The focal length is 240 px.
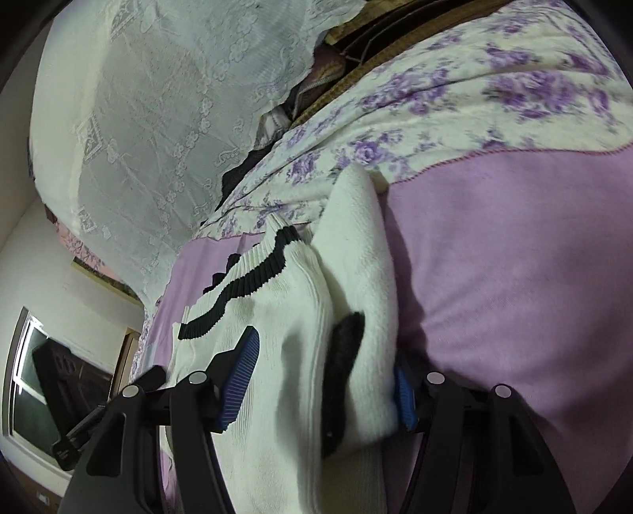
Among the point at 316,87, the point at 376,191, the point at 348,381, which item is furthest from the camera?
the point at 316,87

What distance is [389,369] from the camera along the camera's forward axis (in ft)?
0.28

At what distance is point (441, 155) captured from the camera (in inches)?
4.71

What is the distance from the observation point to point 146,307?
1.02 meters

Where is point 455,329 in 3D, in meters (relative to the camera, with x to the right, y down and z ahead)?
(0.052, 0.023, 0.080)

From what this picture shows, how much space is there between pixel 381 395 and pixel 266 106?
0.53 metres

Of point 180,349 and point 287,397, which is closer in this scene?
point 287,397

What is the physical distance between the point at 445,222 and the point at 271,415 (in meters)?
0.13

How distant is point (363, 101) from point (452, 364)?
21.9cm

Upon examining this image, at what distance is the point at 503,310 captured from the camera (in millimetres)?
68

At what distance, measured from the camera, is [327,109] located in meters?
0.26

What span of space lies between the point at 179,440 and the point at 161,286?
1.12 metres

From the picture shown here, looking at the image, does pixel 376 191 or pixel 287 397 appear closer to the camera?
pixel 287 397

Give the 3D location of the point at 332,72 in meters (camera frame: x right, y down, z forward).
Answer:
(0.027, -0.377, 0.357)

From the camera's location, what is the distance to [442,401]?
0.198 ft

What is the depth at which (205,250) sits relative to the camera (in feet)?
1.58

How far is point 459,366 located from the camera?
0.237ft

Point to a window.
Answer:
(28, 380)
